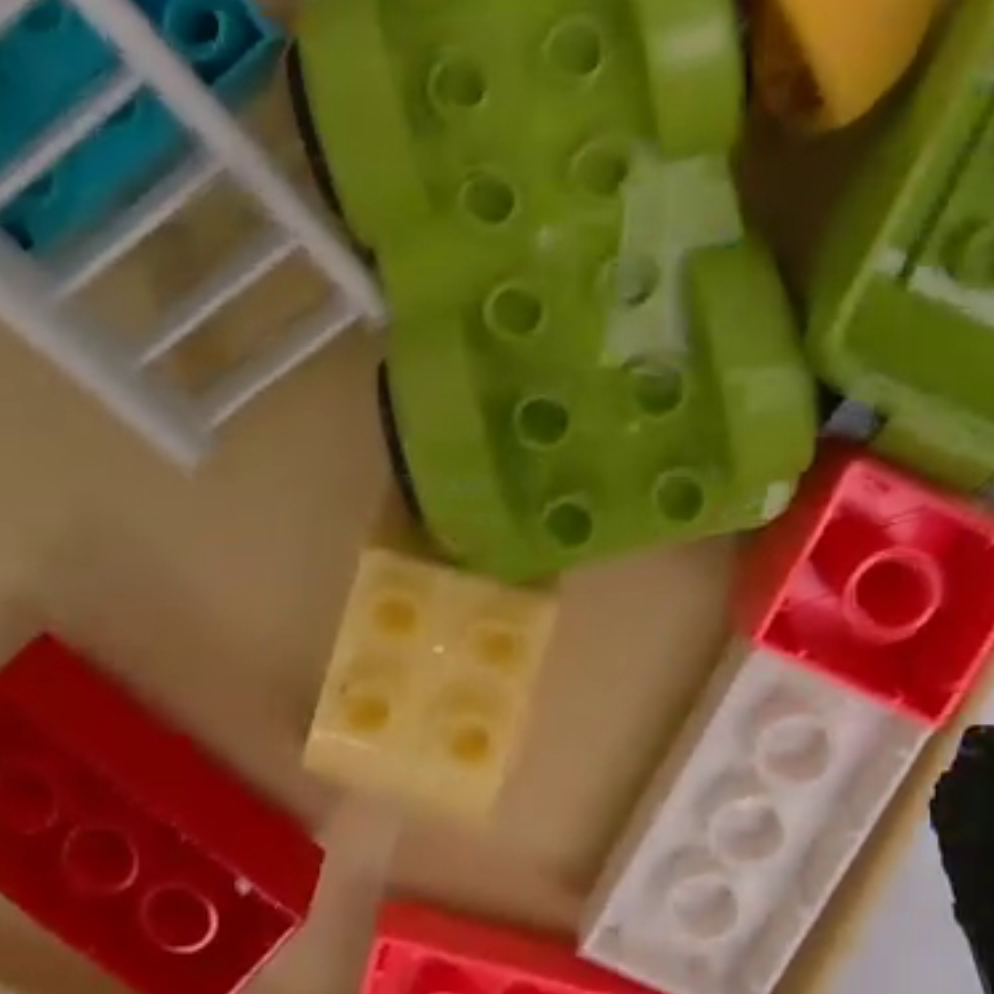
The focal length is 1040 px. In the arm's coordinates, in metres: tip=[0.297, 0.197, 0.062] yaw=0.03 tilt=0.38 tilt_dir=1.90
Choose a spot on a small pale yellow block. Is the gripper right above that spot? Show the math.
Small pale yellow block: at (433, 678)
Where the gripper would land: (485, 580)
Error right in the image ≈ -0.009 m
Error up in the image ≈ -0.017 m
Image right, in the arm's axes = (cos(yaw), sin(yaw)) = (cos(0.03), sin(0.03)) = (1.000, 0.030)
Image up, in the arm's axes = (-sin(yaw), cos(yaw)) = (-0.030, 1.000)
Move = error right × image right + error up × image up = -0.009 × (1.000, 0.030) + (-0.017) × (-0.030, 1.000) = (-0.008, -0.017) m
New position = tip + move = (0.297, 0.197) + (-0.008, -0.017) = (0.289, 0.180) m
Distance to move = √((-0.008)² + (-0.017)²) = 0.019 m
Lined up (within 0.02 m)? 0.019 < 0.02, so yes
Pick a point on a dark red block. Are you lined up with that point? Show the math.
Dark red block: at (126, 835)
Where the gripper would land: (485, 580)
Error right in the image ≈ -0.059 m
Error up in the image ≈ -0.043 m
Image right, in the arm's axes = (cos(yaw), sin(yaw)) = (cos(0.03), sin(0.03)) = (1.000, 0.030)
Image up, in the arm's axes = (-sin(yaw), cos(yaw)) = (-0.030, 1.000)
Move = error right × image right + error up × image up = -0.059 × (1.000, 0.030) + (-0.043) × (-0.030, 1.000) = (-0.058, -0.045) m
New position = tip + move = (0.297, 0.197) + (-0.058, -0.045) = (0.239, 0.152) m
Distance to move = √((-0.058)² + (-0.045)²) = 0.073 m
Lined up (within 0.02 m)? 0.073 ≥ 0.02, so no
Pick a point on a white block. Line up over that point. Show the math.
White block: at (718, 835)
Where the gripper would land: (485, 580)
Error right in the image ≈ 0.039 m
Error up in the image ≈ -0.046 m
Image right, in the arm's axes = (cos(yaw), sin(yaw)) = (cos(0.03), sin(0.03)) = (1.000, 0.030)
Image up, in the arm's axes = (-sin(yaw), cos(yaw)) = (-0.030, 1.000)
Move = error right × image right + error up × image up = 0.039 × (1.000, 0.030) + (-0.046) × (-0.030, 1.000) = (0.040, -0.045) m
New position = tip + move = (0.297, 0.197) + (0.040, -0.045) = (0.337, 0.152) m
Distance to move = √(0.040² + (-0.045)²) = 0.060 m
Already lined up (within 0.02 m)? 0.060 ≥ 0.02, so no
